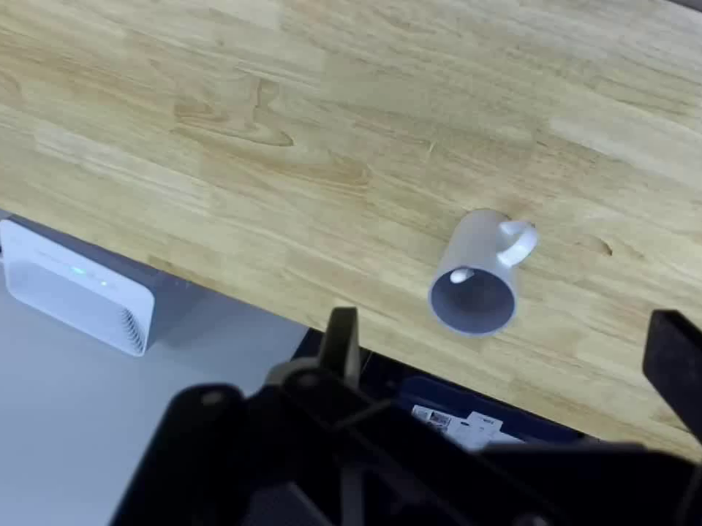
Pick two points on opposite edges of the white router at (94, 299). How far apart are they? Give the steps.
True size ≈ 35.9 cm
Edges: (1, 254), (150, 327)
Apparent size = sqrt((150 - 1)^2 + (327 - 254)^2) = 166 px
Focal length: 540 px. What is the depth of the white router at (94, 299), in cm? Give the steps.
Depth = focal length * true size / apparent size = 540 * 35.9 / 166 = 116.8 cm
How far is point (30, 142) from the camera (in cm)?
69.6
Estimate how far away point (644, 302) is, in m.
0.61
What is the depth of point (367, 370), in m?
1.24
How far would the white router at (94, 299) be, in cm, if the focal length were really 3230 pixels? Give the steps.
Depth = focal length * true size / apparent size = 3230 * 35.9 / 166 = 698.5 cm
